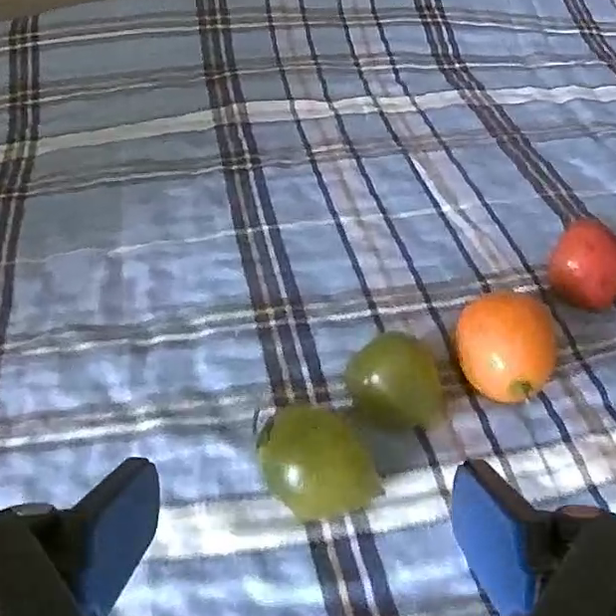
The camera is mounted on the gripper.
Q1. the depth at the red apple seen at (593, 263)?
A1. 23.7 cm

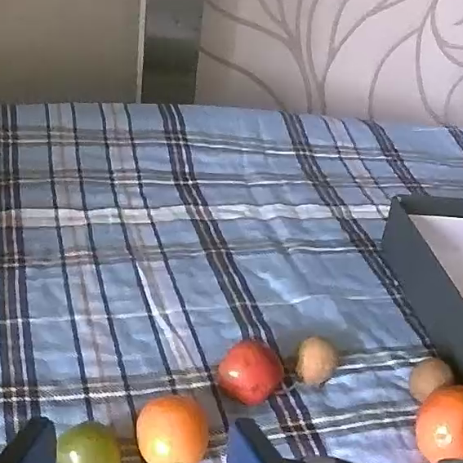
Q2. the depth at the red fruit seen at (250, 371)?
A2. 27.6 cm

